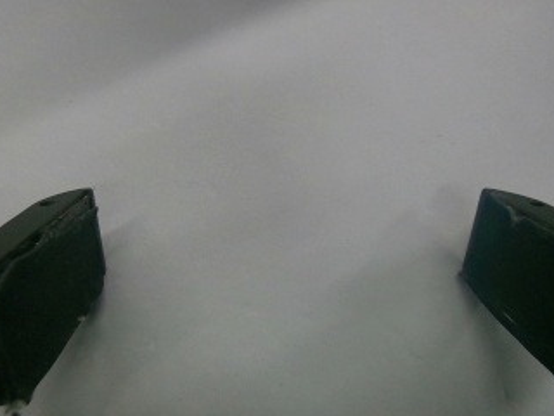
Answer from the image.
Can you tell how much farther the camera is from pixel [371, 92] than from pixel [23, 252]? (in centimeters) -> 6.2 centimeters
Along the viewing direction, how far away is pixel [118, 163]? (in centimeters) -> 10.8 centimeters
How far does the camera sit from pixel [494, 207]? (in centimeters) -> 7.6 centimeters
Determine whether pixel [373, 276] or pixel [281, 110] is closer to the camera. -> pixel [373, 276]
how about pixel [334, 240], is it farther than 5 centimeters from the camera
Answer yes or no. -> yes
